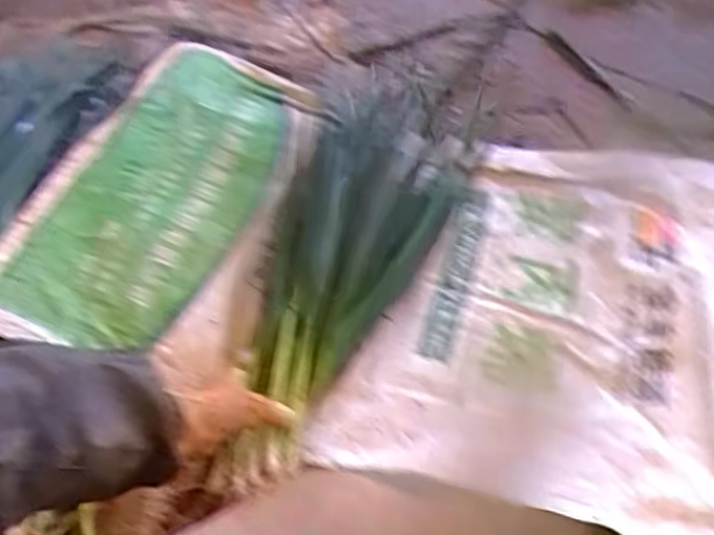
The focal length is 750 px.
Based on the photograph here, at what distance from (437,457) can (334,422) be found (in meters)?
0.11

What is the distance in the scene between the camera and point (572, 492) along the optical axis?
69.5cm

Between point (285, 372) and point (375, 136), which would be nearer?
point (285, 372)

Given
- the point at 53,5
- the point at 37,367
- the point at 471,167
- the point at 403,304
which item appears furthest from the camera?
the point at 53,5

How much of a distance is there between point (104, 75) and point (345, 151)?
1.419 feet

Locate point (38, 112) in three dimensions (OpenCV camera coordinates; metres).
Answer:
(-0.418, -0.203, 0.984)

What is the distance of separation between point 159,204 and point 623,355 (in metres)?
0.54

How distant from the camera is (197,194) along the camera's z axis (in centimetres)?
87.5

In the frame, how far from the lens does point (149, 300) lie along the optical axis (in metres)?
0.79

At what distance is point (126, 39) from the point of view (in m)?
1.29

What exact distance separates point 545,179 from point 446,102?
21.5cm

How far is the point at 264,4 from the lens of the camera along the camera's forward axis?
4.236ft

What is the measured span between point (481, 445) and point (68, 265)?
18.20 inches

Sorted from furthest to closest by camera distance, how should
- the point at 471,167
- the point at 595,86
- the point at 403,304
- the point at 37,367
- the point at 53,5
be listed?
1. the point at 53,5
2. the point at 595,86
3. the point at 471,167
4. the point at 403,304
5. the point at 37,367

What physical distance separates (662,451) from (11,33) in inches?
52.00

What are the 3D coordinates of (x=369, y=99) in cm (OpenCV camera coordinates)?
(1.7, -24.3, 108.0)

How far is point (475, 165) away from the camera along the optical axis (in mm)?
998

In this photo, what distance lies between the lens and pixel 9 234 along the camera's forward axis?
777 millimetres

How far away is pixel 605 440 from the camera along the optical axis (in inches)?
28.95

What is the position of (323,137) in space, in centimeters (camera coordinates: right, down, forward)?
(-4.4, -17.1, 98.8)

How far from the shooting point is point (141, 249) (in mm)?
812

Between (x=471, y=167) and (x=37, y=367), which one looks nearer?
(x=37, y=367)
